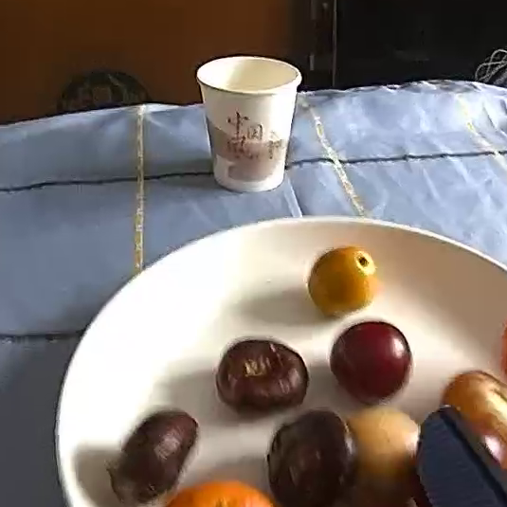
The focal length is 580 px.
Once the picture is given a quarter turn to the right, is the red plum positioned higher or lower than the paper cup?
lower
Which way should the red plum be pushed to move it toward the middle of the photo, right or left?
left
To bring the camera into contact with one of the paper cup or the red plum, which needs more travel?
the paper cup
